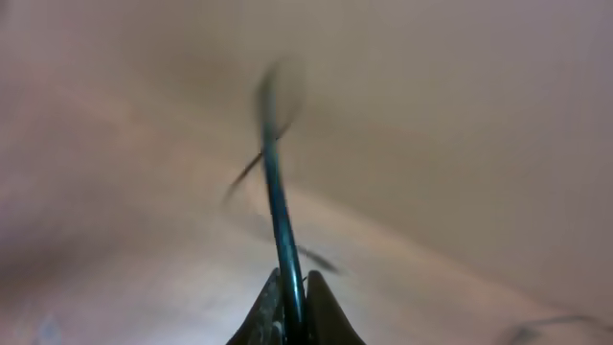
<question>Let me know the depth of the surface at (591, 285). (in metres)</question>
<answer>0.530m</answer>
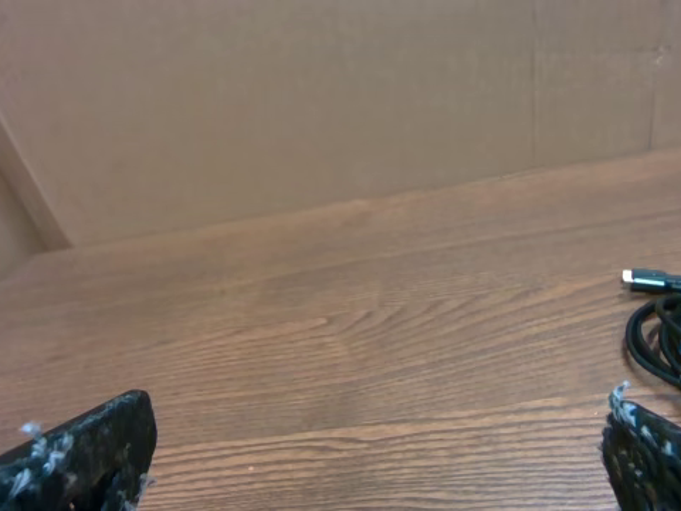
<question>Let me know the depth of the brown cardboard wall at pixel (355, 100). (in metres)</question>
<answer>0.569m</answer>
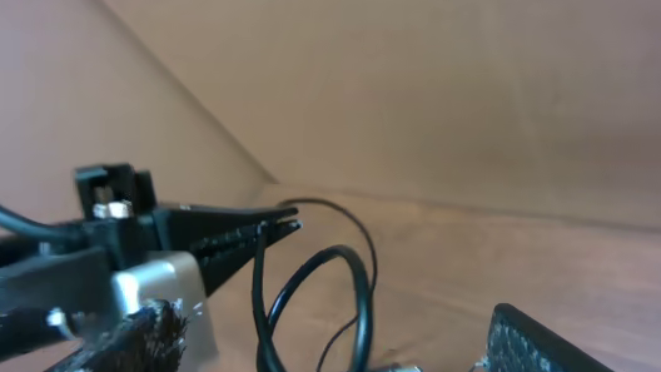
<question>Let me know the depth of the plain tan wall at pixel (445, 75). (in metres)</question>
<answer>0.459m</answer>
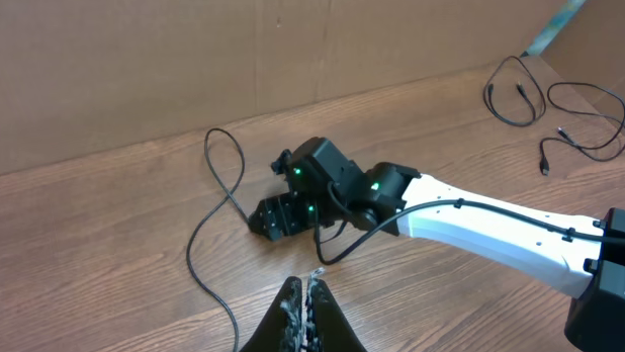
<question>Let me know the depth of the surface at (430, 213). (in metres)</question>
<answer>0.360m</answer>
